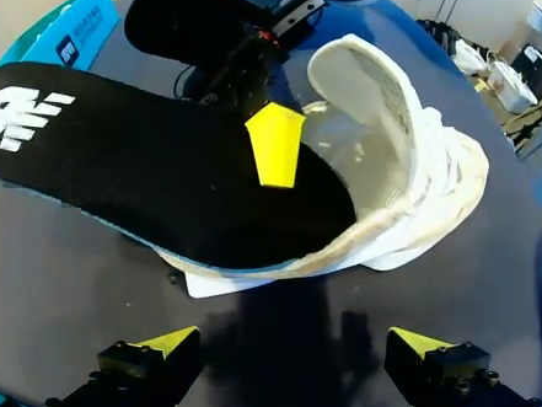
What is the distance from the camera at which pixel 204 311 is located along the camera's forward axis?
7.43 inches

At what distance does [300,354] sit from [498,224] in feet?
0.824

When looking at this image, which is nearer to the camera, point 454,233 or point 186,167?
point 186,167

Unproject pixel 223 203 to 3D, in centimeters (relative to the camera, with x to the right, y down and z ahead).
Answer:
(-2.0, 0.0, 10.8)

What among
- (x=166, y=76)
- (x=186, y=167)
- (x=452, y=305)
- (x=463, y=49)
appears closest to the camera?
(x=186, y=167)

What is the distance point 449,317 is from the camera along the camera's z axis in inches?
6.82

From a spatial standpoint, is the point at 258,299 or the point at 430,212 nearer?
the point at 430,212

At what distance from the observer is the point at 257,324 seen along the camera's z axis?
7.23 inches

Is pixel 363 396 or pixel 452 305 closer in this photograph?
pixel 363 396

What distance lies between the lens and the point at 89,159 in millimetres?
74

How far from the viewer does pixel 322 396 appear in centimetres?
15.7

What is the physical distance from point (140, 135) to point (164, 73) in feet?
0.956

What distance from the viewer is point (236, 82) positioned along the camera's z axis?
0.148 metres

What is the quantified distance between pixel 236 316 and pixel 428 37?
1.801ft

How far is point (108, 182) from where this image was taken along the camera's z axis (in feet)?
0.254

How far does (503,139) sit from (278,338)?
0.392 m

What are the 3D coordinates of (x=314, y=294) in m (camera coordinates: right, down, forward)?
(0.033, 0.070, 0.191)

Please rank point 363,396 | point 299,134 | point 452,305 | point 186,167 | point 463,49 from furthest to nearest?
1. point 463,49
2. point 452,305
3. point 363,396
4. point 299,134
5. point 186,167

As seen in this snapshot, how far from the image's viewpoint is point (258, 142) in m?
0.123

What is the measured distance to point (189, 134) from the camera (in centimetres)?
10.5

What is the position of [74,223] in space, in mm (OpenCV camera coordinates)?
(-219, 14, 227)

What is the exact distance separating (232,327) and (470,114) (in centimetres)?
38.9

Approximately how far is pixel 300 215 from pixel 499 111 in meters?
2.234
